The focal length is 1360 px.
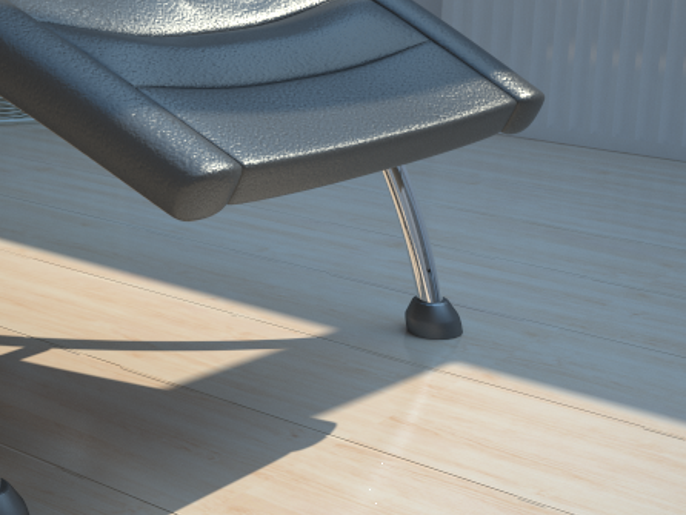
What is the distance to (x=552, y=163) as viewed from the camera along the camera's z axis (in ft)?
9.55

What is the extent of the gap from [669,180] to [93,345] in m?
1.47

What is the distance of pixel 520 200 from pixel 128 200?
727 millimetres

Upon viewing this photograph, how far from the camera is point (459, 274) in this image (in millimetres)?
2083

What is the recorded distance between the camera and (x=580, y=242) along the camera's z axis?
2.30 meters

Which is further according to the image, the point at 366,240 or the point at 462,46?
the point at 366,240

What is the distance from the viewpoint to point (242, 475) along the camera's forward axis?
136 cm

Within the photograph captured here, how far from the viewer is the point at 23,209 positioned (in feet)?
7.76

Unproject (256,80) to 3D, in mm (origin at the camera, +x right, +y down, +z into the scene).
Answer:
(-86, -175, 1347)

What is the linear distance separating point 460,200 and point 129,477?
1326 mm

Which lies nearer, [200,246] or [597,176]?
[200,246]

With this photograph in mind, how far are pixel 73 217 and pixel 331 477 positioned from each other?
1102mm

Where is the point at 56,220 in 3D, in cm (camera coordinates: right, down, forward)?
(-49, -6, 230)

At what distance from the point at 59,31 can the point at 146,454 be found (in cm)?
45

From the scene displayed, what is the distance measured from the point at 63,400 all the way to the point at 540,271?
866mm

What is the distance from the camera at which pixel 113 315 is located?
182 centimetres

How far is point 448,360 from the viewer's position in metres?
1.71

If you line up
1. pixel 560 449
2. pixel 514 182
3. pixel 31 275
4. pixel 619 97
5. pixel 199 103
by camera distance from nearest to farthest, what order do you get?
pixel 199 103, pixel 560 449, pixel 31 275, pixel 514 182, pixel 619 97

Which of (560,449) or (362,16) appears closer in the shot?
(560,449)

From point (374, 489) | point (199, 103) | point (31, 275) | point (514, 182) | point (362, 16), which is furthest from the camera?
point (514, 182)

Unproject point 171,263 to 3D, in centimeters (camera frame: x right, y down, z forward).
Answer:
(-26, 1, 208)

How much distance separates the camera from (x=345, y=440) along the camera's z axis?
1457 millimetres

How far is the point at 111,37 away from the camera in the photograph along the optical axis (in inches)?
49.5
